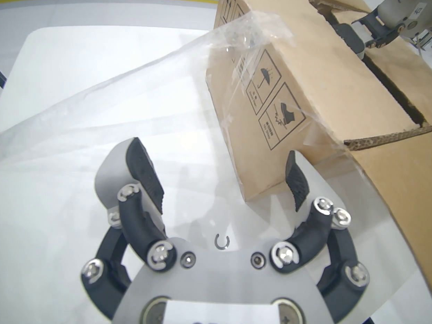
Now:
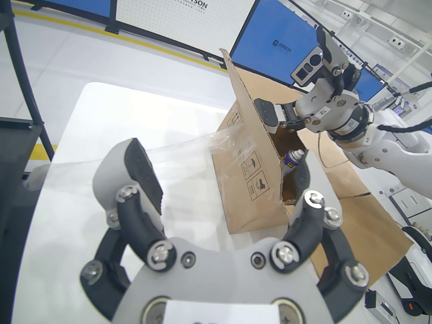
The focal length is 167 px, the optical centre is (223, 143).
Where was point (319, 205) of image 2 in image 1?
on the gripper
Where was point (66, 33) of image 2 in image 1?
[52, 7]
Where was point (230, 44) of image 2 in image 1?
out of view
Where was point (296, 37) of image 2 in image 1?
out of view
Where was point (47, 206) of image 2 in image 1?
out of view
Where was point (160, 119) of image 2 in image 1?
[130, 56]
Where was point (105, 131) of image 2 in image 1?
[52, 85]
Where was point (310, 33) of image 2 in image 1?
out of view
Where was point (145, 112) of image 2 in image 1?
[108, 51]
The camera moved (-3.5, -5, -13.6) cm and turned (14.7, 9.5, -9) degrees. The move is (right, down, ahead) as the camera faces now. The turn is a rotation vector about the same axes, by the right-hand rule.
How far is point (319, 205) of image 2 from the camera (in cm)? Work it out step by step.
Match in image 1: it moves with the camera, so can't triangulate
Depth by eye ≈ 8.1 cm
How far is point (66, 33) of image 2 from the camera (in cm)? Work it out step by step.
Match in image 1: (52, 7)
Lens distortion: too large to triangulate
Depth by eye ≈ 143.3 cm
